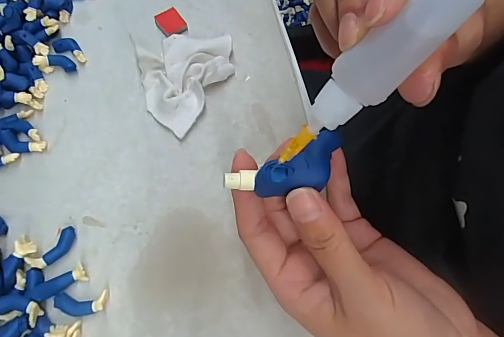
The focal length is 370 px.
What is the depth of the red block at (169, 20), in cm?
28.9
